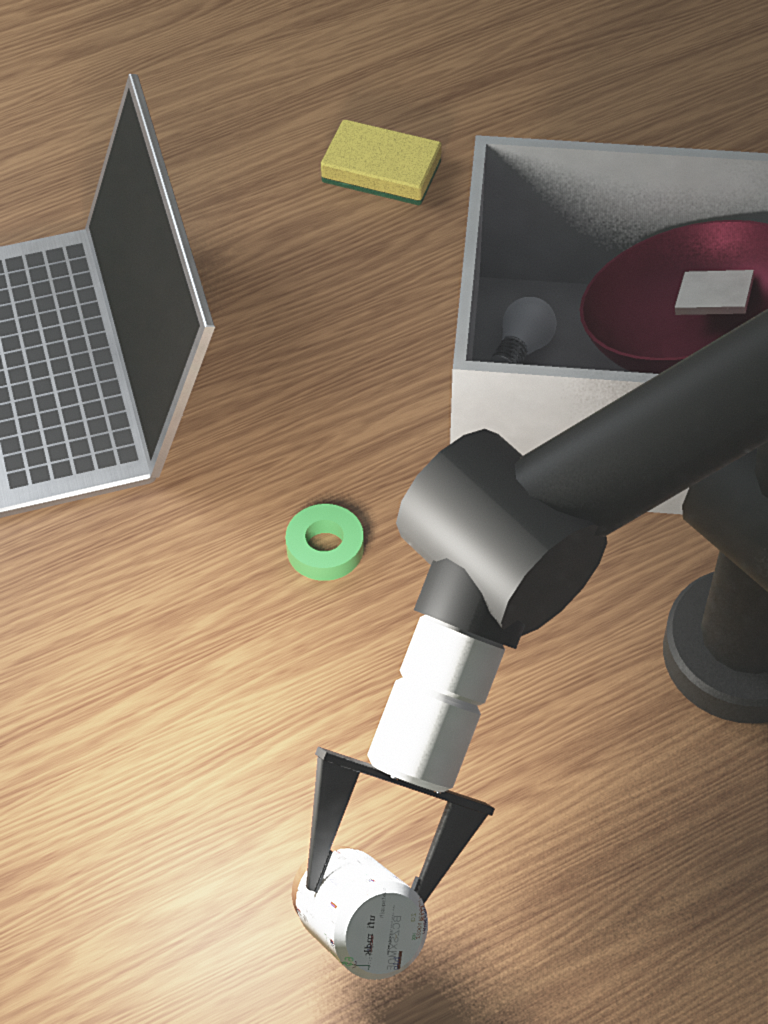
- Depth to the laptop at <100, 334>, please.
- 1.68 metres.
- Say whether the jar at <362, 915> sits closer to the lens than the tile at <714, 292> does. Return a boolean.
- True
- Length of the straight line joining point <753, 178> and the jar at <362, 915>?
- 0.75 metres.
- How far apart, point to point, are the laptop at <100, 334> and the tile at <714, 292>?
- 0.54 metres.
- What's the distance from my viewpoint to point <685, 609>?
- 1.48 metres.
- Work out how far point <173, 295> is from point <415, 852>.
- 0.49 metres.
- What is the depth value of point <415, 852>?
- 1.40 metres.
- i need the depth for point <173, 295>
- 1.52 metres.
